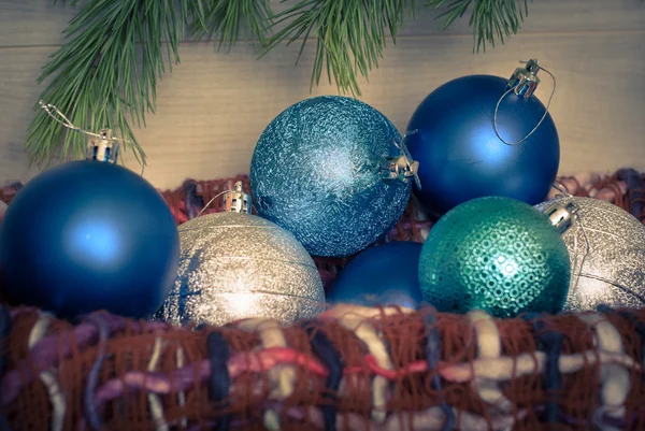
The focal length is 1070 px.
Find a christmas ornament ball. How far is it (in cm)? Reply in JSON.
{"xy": [241, 272], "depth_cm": 40.4}
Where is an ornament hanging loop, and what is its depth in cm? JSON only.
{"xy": [95, 144], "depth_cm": 39.6}
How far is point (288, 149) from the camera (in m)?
0.438
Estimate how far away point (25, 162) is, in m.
0.515
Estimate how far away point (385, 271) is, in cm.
43.5
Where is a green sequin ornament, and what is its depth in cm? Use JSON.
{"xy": [495, 260], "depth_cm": 37.9}
